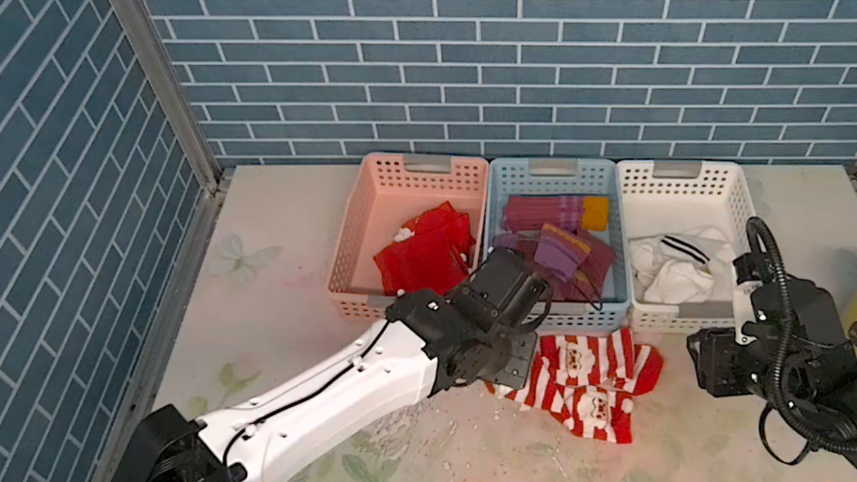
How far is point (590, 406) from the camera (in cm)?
93.3
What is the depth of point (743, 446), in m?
0.92
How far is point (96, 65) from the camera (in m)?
0.94
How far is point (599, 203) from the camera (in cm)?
114.0
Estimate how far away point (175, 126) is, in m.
1.16
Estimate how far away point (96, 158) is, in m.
0.94
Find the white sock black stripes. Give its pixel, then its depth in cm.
(683, 272), 100.5 cm
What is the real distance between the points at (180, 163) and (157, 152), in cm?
8.9
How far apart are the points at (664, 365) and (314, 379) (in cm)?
59.2
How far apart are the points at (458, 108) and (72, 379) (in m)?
0.68
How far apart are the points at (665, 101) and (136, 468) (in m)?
0.94
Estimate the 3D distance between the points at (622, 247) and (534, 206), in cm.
18.0
